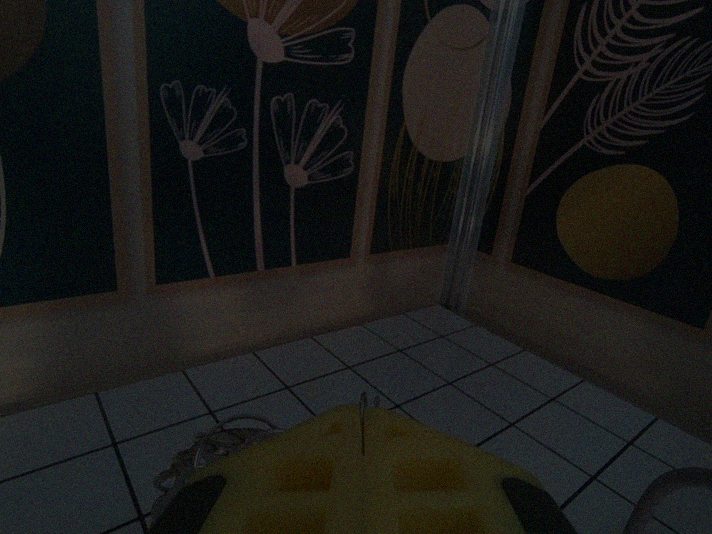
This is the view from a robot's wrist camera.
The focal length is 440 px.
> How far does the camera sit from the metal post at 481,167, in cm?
82.8
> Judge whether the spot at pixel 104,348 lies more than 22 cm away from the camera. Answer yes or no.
Yes
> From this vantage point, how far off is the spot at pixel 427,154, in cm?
77.0
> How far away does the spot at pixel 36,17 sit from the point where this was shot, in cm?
39.7
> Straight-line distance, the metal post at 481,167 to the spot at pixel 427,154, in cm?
12.5
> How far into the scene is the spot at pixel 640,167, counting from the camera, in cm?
64.2
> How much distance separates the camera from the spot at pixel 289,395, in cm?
54.7
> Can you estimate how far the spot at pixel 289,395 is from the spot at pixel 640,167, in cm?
59.5
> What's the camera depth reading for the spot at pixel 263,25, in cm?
52.4
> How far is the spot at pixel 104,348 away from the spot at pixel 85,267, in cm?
10.5
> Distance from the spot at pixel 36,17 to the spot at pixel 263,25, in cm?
23.0
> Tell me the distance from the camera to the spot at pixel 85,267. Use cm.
48.7
